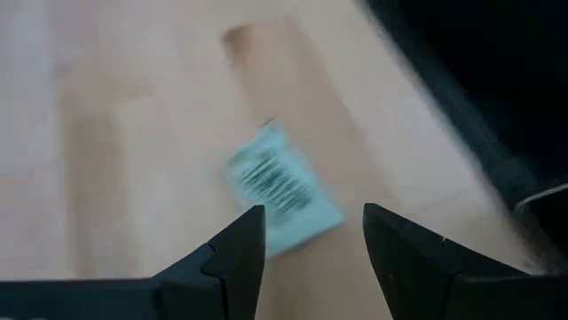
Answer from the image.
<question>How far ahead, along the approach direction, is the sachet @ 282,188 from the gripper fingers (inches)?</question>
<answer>0.5 in</answer>
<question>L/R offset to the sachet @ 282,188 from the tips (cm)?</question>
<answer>1.2 cm left</answer>
